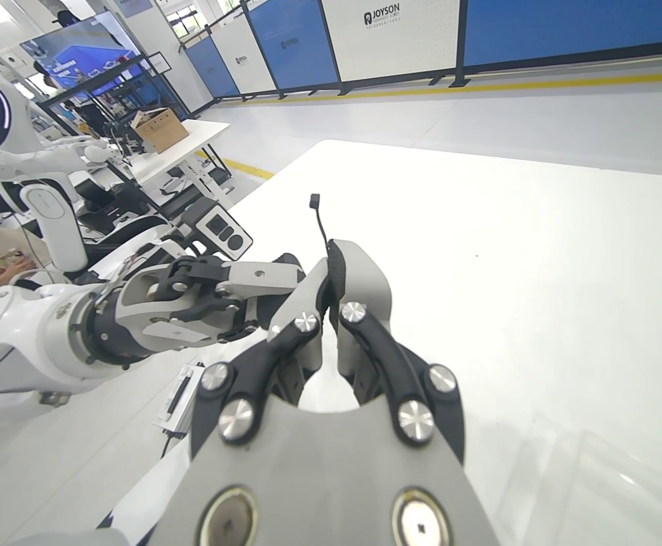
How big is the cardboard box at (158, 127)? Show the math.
True size: about 22.3 cm
Opposite edges: (143, 138), (175, 115)
Apparent size = sqrt((175 - 143)^2 + (138 - 115)^2) = 39 px
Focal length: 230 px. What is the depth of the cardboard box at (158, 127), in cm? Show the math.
Depth = focal length * true size / apparent size = 230 * 22.3 / 39 = 131.5 cm
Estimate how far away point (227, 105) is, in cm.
408.4
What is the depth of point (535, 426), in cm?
20.2
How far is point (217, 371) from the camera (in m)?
0.070
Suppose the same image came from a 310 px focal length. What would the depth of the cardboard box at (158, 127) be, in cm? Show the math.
Depth = focal length * true size / apparent size = 310 * 22.3 / 39 = 177.3 cm
